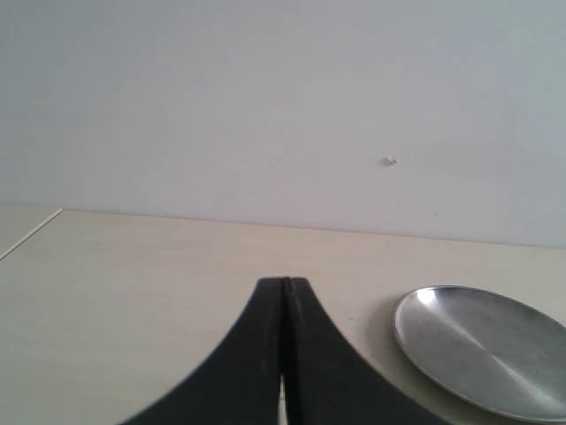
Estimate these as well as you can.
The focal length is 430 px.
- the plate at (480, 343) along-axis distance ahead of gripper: 28.4 cm.
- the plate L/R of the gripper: Right.
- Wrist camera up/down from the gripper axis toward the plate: Down.
